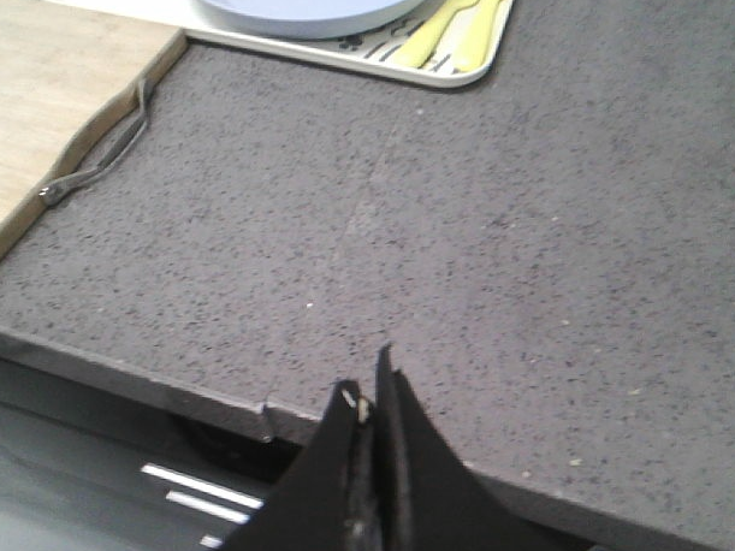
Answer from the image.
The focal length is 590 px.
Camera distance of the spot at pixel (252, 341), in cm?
It's roughly 30 centimeters from the lens.

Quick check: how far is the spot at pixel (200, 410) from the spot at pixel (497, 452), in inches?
Close to 6 inches.

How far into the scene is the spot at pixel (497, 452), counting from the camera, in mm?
About 268 millimeters from the camera.

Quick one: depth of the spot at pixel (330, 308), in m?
I'd say 0.31 meters.

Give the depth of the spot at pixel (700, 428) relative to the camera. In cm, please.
It's 28 centimeters away.

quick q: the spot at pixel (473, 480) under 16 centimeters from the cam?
Yep

